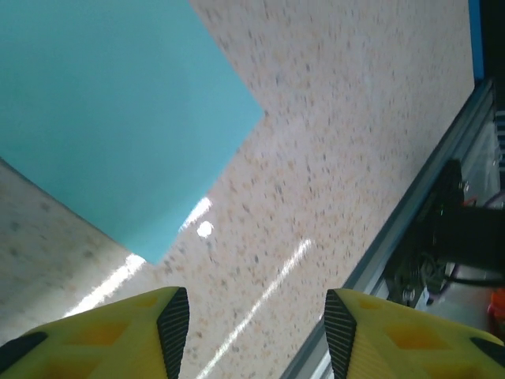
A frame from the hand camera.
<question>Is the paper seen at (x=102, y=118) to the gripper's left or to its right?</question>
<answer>Left</answer>
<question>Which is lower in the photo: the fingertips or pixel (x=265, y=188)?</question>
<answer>The fingertips</answer>
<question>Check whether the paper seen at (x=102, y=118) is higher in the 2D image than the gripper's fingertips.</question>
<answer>Yes</answer>
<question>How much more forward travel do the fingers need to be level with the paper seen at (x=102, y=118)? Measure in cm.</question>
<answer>4.4 centimetres</answer>
